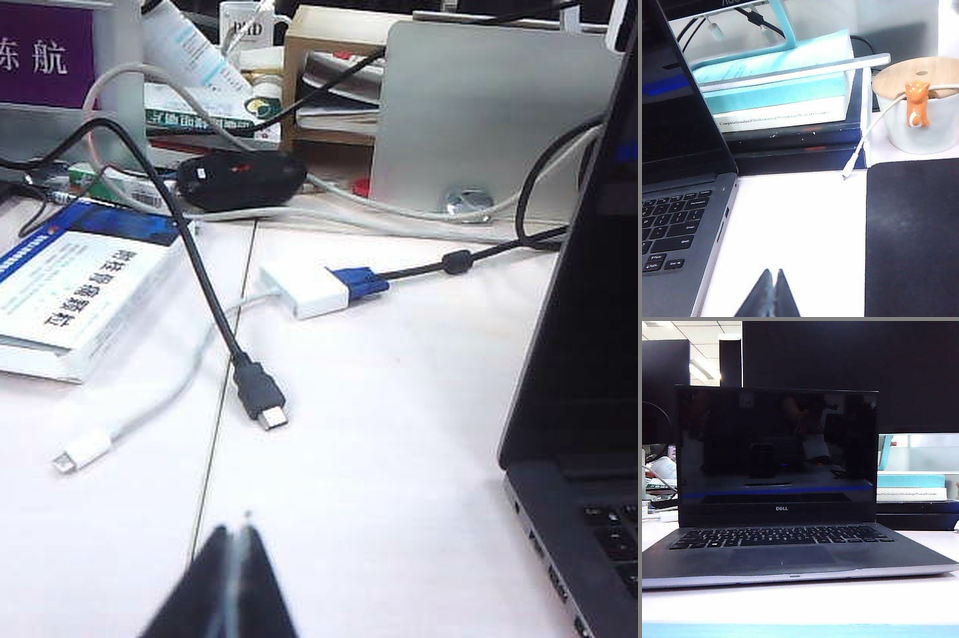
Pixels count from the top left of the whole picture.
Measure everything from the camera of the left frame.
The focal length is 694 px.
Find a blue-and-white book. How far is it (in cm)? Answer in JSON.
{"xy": [52, 285], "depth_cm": 40.0}
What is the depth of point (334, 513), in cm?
29.8
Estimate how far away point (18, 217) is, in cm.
53.9
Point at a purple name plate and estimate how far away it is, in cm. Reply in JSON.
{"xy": [37, 54], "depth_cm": 55.1}
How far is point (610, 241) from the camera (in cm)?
26.2
